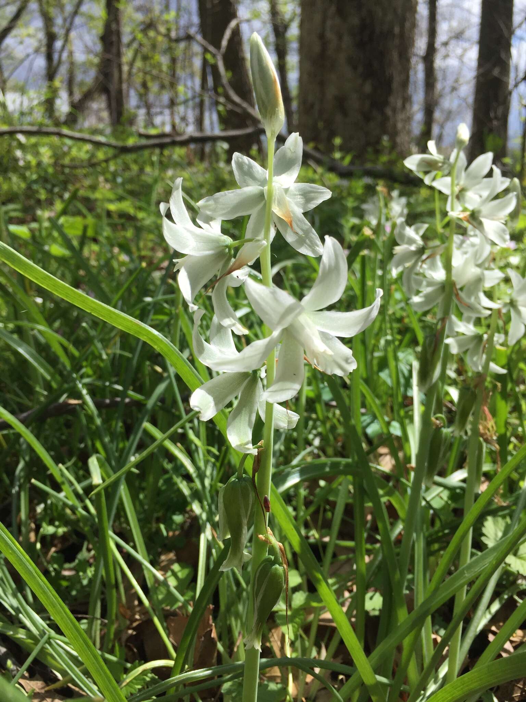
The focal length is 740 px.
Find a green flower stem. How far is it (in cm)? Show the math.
Position in the image: (430, 400)
Edge pixels: (402, 582), (459, 151)
Size in pixels = √((459 - 402)² + (582 - 151)²) = 435 px
Physical size ≈ 19.1 cm
Depth = focal length × physical size / size in pixels = 740 × 19.1 / 435 = 32.5 cm
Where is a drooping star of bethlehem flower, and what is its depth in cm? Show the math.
Position in the image: (311, 324)
Edge pixels: (281, 401), (340, 246)
Size in pixels = √((340 - 281)² + (401 - 246)²) = 166 px
Physical size ≈ 4.8 cm
Depth = focal length × physical size / size in pixels = 740 × 4.8 / 166 = 21.4 cm
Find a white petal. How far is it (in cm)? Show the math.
Position in the image: (232, 359)
Edge pixels: (193, 347), (268, 355)
Size in pixels = √((268 - 193)² + (355 - 347)²) = 75 px
Physical size ≈ 2.1 cm
Depth = focal length × physical size / size in pixels = 740 × 2.1 / 75 = 20.7 cm
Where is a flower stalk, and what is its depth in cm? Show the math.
Position in the image: (471, 495)
Edge pixels: (449, 680), (493, 310)
Size in pixels = √((493 - 449)² + (680 - 310)²) = 373 px
Physical size ≈ 16.8 cm
Depth = focal length × physical size / size in pixels = 740 × 16.8 / 373 = 33.3 cm
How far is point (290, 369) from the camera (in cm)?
21.2
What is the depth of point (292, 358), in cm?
21.4
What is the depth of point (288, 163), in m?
0.237
